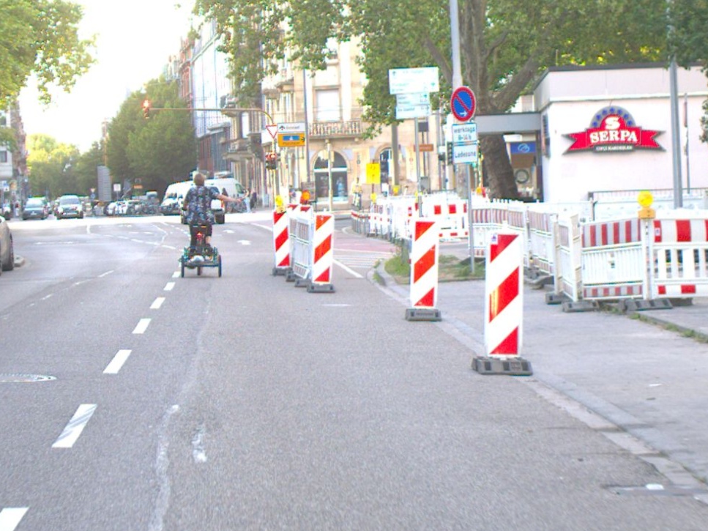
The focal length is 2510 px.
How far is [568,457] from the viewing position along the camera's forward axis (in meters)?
14.6

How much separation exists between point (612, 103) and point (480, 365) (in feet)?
154

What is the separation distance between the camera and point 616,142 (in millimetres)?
68028

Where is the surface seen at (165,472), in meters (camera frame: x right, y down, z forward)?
(-1.02, 1.11, 13.49)

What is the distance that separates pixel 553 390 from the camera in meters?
19.2

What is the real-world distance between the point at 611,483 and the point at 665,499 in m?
0.66

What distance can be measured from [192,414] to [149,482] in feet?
13.2

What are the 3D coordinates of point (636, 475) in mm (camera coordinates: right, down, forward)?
(1511, 1117, 13537)

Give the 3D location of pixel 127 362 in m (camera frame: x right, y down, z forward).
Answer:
(-2.00, 0.85, 22.14)

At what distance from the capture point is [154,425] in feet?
53.3

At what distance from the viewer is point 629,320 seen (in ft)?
90.6

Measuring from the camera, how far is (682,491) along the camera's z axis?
1304cm

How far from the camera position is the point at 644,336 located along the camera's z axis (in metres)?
25.0

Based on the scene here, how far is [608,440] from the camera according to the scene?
15339 mm

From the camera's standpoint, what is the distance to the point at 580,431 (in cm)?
1593
